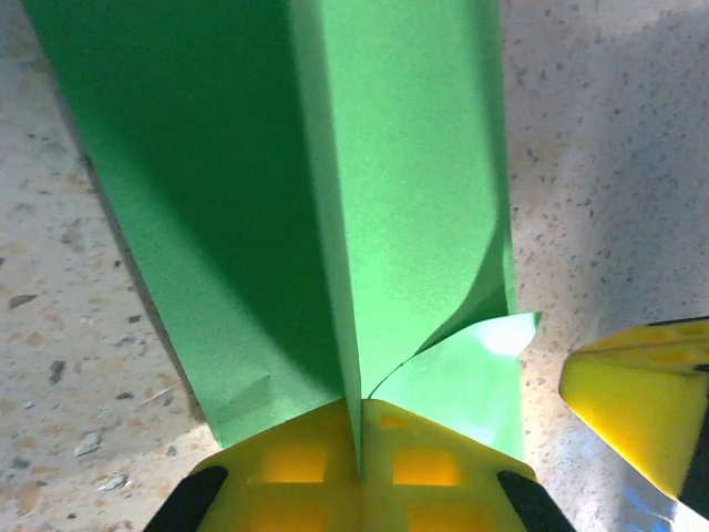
Give the depth of the point at x=334, y=141 relative to the camera. Measure in inches. Answer in JSON.
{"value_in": 3.7}

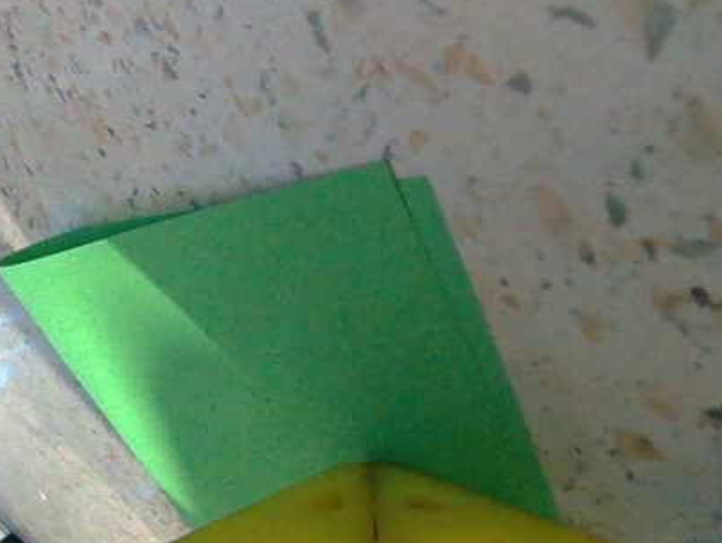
Give the depth of the point at x=616, y=453 relative to the camera. Measure in inches. Answer in JSON.
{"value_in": 2.5}

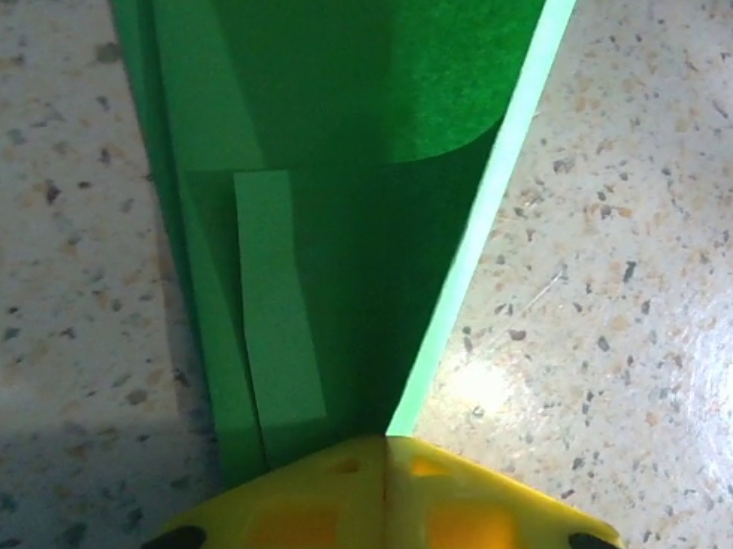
Give the depth of the point at x=648, y=103 relative to the camera. Measure in inches. Answer in JSON.
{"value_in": 5.3}

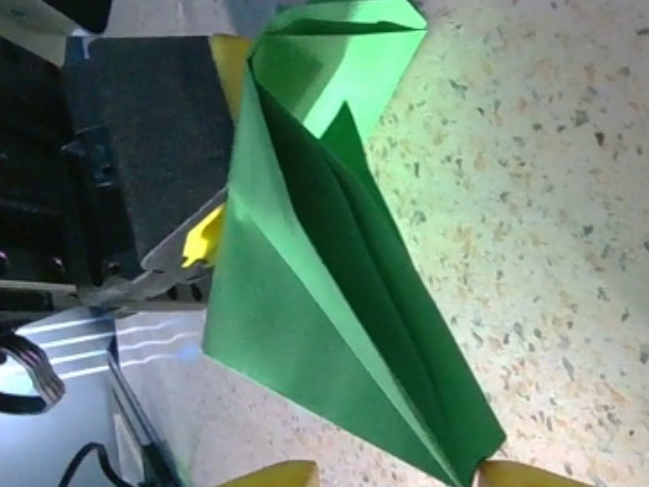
Give the depth of the point at x=364, y=115 relative to the camera. Measure in inches. Answer in JSON.
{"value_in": 7.0}

